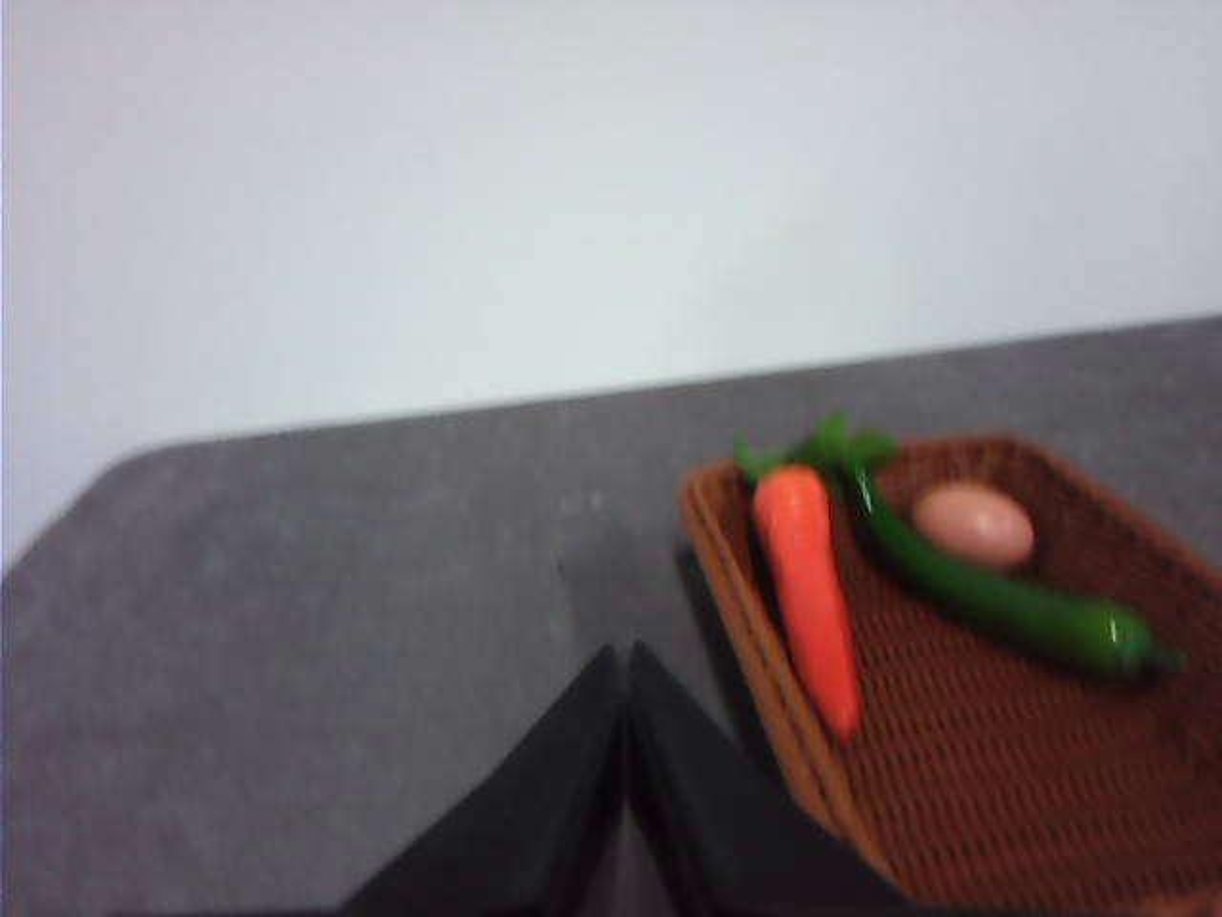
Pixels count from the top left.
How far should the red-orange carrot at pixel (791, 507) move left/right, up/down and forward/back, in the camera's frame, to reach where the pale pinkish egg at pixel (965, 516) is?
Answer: right 89 millimetres, then down 5 millimetres, then forward 13 millimetres
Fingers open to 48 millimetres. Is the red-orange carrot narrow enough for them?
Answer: yep
